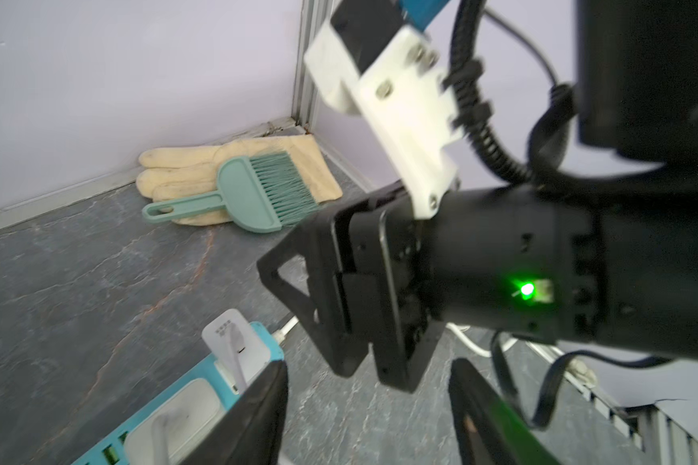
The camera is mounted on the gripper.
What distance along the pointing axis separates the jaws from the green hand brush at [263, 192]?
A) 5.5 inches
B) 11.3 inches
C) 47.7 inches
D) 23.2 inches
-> B
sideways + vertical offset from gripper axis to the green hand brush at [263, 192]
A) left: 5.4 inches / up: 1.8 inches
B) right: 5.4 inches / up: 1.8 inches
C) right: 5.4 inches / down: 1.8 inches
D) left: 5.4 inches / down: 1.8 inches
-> D
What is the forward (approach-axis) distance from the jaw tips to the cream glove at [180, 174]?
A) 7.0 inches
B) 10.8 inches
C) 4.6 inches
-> B
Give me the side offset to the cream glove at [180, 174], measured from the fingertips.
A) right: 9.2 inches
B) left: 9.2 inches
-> B
